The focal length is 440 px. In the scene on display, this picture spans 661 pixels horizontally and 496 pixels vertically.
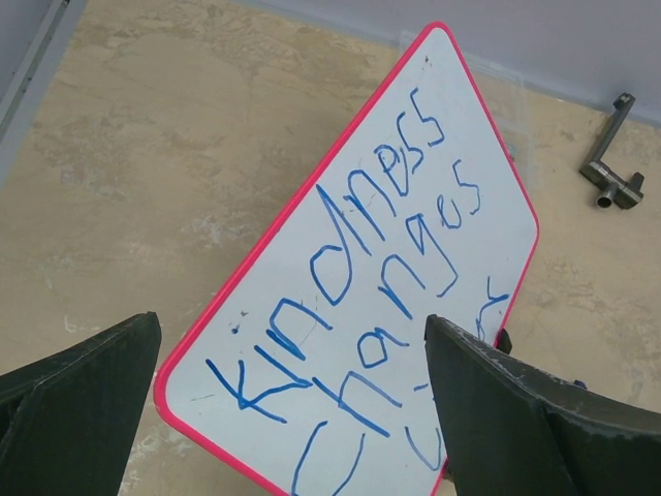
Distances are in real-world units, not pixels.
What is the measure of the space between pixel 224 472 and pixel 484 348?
14.47 inches

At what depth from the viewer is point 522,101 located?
27.10 inches

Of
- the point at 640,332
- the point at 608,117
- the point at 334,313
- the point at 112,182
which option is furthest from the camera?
the point at 608,117

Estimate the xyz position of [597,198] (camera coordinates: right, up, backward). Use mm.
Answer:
(371, 68, -628)

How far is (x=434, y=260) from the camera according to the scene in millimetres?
415

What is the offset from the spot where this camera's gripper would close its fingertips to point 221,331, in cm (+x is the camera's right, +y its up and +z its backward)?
(-5.3, -2.5, -12.1)

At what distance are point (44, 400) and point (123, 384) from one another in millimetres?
36

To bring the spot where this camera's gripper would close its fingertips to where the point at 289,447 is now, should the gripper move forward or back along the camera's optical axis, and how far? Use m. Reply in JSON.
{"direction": "forward", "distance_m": 0.154}

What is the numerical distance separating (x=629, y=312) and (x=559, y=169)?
0.711 feet

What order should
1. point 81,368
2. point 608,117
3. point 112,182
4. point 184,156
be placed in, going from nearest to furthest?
1. point 81,368
2. point 112,182
3. point 184,156
4. point 608,117

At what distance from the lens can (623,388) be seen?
548 millimetres

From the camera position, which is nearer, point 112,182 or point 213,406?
point 213,406

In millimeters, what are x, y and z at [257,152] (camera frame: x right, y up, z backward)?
(-89, 115, -533)

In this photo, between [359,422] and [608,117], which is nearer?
[359,422]

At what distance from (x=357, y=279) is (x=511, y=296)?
0.25 m

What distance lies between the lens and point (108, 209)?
461 mm

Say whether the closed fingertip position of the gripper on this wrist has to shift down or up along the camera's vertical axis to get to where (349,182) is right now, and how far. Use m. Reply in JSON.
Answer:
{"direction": "up", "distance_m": 0.076}

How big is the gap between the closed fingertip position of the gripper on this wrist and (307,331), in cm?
16.8

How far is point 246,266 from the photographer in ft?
0.92

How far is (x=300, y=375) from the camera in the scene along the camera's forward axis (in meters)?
0.31

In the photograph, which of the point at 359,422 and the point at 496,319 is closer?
the point at 359,422

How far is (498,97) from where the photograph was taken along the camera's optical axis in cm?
67.7

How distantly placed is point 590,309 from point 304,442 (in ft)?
1.46

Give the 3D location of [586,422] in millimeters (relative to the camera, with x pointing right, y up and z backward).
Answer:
(38, -26, -67)

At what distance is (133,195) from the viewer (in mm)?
474

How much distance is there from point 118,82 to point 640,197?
71.4 centimetres

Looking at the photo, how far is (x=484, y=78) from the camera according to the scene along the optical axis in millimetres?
687
